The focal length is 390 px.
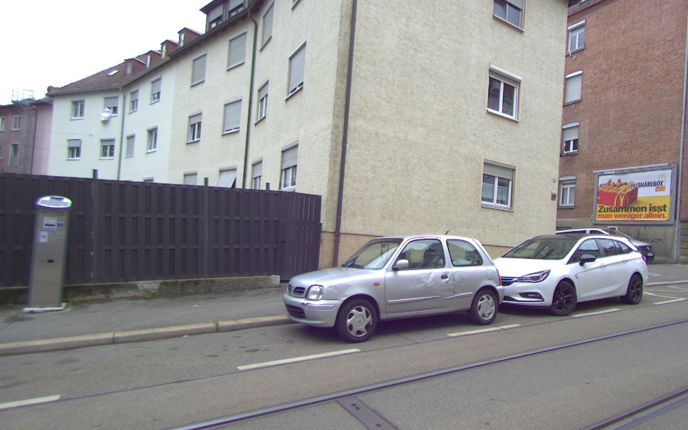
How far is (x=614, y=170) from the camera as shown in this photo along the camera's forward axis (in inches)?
845

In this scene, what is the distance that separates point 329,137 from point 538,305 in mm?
5674

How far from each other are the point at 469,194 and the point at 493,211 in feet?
3.76

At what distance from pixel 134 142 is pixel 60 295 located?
2052cm

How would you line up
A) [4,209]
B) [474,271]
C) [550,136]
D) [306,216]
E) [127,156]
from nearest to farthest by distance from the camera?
[474,271] < [4,209] < [306,216] < [550,136] < [127,156]

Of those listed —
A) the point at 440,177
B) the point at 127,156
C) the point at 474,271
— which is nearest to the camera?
the point at 474,271

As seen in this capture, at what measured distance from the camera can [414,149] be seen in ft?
34.3

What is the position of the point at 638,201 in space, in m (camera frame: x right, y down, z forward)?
(15.71, -0.68, 20.32)

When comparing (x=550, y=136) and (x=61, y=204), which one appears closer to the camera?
(x=61, y=204)

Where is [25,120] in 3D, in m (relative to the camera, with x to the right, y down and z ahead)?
(-31.82, -9.00, 40.96)

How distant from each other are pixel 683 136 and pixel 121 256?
24.4 m

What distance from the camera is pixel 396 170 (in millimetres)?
10172

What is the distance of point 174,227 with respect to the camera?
25.6ft

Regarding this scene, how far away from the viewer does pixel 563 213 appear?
24040 mm

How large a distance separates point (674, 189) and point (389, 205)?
17735 millimetres

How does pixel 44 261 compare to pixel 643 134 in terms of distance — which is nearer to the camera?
pixel 44 261

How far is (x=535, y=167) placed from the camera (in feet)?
42.3

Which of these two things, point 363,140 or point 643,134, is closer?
point 363,140

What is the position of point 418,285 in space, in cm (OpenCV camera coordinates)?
(107, 98, 558)

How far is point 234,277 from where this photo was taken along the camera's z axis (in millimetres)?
8201

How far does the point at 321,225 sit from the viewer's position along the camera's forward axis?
30.1 feet

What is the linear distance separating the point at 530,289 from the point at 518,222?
6143 mm

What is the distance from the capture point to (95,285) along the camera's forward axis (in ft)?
23.3
